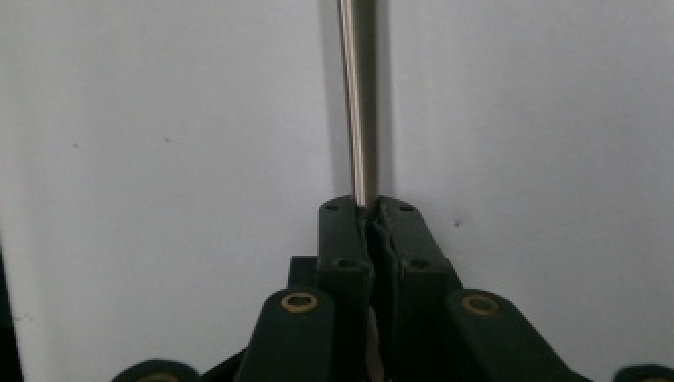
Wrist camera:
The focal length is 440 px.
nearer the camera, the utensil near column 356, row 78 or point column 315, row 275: point column 315, row 275
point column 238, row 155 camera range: 123 millimetres
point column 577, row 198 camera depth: 117 millimetres
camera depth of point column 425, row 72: 120 millimetres
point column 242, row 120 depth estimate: 123 millimetres
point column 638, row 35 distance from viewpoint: 116 millimetres
